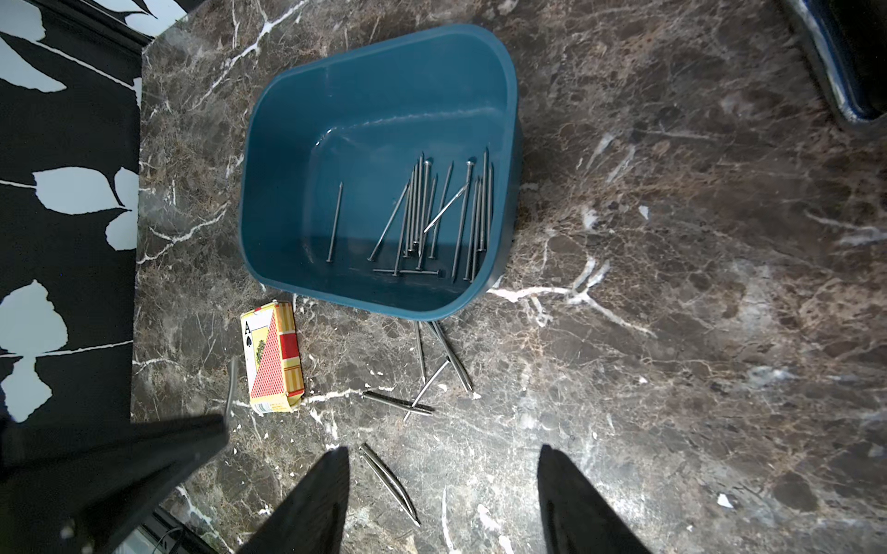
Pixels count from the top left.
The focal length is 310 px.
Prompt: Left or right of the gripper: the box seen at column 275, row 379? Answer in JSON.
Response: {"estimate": "left"}

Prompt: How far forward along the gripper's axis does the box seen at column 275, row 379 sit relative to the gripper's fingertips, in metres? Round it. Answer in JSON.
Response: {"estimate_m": 0.18}

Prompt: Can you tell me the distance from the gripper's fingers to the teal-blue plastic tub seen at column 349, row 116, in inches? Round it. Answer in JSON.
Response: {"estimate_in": 11}

